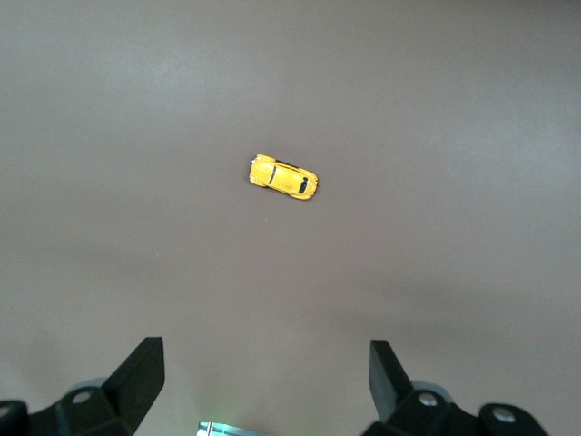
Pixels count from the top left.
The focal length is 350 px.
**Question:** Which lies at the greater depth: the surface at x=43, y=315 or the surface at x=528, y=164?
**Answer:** The surface at x=43, y=315

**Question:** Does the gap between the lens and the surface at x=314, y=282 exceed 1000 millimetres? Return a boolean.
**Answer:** False

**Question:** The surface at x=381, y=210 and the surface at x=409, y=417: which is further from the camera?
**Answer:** The surface at x=381, y=210

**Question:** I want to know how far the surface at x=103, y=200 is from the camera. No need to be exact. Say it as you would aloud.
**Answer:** Five hundred eighty-nine millimetres

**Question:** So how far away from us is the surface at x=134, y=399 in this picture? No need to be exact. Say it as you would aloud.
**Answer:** One hundred twenty-two millimetres

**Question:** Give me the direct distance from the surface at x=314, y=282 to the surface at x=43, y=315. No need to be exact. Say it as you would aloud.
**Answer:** Four hundred ninety-five millimetres

